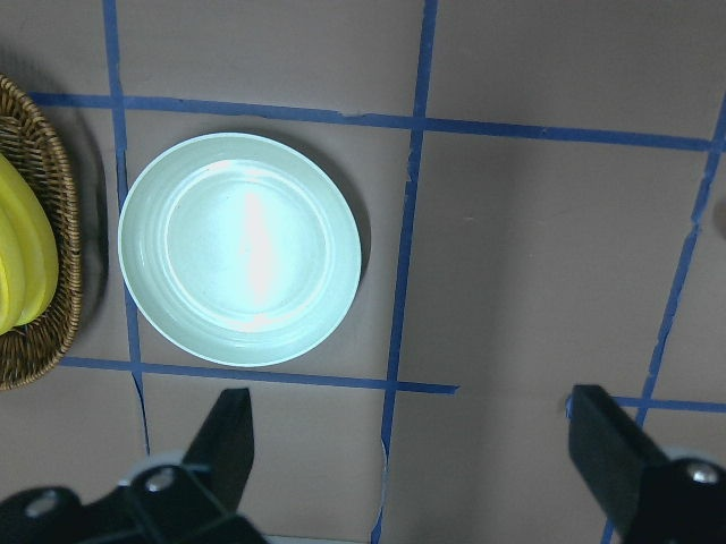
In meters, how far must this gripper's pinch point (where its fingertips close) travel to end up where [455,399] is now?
0.353

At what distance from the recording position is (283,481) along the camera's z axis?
52.9 cm

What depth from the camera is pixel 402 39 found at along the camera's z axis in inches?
15.64

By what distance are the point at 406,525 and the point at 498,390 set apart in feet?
0.588

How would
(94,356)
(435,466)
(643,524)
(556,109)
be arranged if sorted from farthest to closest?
1. (435,466)
2. (94,356)
3. (556,109)
4. (643,524)

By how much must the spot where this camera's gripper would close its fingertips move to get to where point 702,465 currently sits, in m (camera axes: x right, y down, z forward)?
(0.053, -0.001, -0.056)

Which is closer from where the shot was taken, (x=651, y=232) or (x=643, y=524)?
(x=643, y=524)

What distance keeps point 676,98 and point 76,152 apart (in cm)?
47.6

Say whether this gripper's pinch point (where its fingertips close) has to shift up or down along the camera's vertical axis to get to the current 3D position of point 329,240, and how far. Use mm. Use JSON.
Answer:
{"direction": "up", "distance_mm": 63}

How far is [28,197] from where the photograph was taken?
410mm

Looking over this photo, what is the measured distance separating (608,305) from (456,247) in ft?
0.475

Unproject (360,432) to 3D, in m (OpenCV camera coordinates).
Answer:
(-0.011, 0.155, 0.509)

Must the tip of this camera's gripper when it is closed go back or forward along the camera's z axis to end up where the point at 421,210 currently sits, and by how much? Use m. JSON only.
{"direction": "forward", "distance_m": 0.279}

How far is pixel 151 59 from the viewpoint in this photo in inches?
15.94

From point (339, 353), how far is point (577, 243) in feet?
0.746

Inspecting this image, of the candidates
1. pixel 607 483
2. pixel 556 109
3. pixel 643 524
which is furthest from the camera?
pixel 556 109

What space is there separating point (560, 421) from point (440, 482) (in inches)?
5.20

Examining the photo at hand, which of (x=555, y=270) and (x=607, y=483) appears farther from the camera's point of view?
(x=555, y=270)

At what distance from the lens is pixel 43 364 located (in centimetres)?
44.9

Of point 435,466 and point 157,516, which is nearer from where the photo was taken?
point 157,516

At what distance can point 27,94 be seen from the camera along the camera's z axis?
41.4 cm

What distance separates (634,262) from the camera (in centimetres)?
45.0

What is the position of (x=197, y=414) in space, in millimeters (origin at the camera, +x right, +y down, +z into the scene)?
(-165, 137, 505)

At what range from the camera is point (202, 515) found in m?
0.086

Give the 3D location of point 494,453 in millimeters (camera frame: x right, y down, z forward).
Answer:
(119, 178, 515)

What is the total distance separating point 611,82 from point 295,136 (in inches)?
9.74

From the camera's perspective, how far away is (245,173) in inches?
16.57
